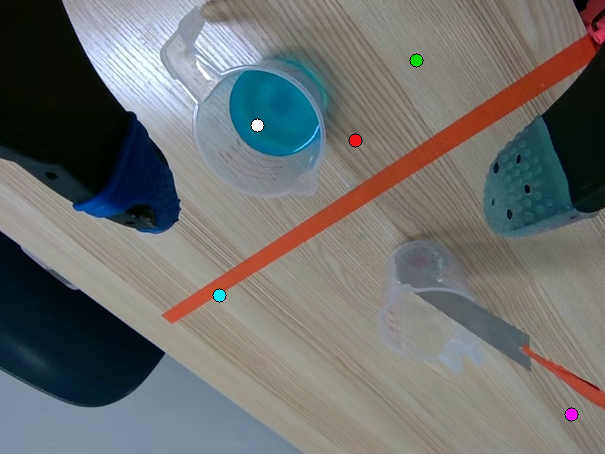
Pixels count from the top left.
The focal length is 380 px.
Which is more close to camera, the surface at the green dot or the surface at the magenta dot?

surface at the green dot

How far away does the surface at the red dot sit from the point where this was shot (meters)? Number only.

0.338

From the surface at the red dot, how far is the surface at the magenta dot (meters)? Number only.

0.482

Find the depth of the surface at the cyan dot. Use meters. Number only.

0.478

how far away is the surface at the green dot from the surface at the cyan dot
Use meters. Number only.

0.346

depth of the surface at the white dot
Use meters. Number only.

0.321

